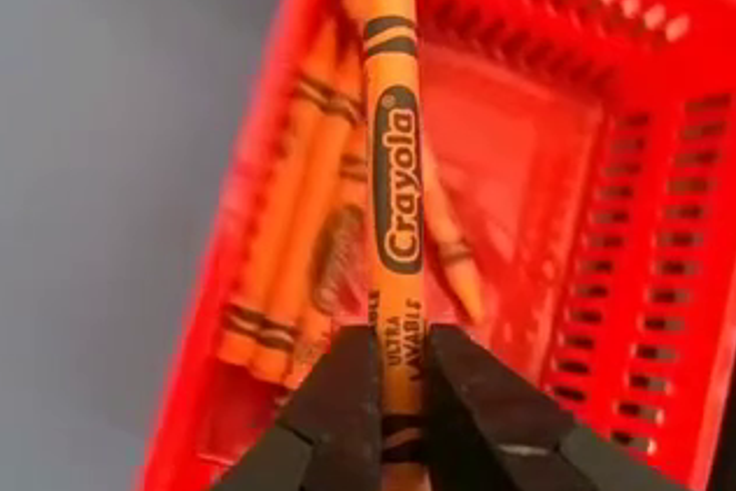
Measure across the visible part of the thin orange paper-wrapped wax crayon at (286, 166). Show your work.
Real size ≈ 9.0 cm
Opposite edges: (230, 361), (330, 19)
Size in pixels = sqrt((330 - 230)^2 + (361 - 19)^2) = 356 px
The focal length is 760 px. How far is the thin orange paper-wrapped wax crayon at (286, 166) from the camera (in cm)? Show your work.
Distance = focal length * real size / size in pixels = 760 * 9.0 / 356 = 19.2 cm
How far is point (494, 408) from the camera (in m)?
0.080
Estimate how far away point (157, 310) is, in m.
0.189
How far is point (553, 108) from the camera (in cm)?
21.6
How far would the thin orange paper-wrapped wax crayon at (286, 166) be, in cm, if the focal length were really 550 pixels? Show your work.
Distance = focal length * real size / size in pixels = 550 * 9.0 / 356 = 13.9 cm
